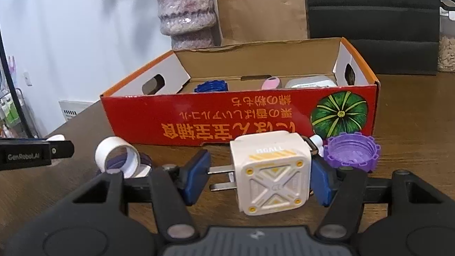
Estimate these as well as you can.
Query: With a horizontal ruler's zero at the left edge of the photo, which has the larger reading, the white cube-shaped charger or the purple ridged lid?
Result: the purple ridged lid
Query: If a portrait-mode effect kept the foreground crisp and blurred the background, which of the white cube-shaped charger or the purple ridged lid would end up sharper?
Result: the white cube-shaped charger
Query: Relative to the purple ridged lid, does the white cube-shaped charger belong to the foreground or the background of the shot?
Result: the foreground
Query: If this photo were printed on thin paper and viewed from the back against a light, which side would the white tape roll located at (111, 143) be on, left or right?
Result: right
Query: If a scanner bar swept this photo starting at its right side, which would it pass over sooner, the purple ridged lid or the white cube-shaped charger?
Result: the purple ridged lid
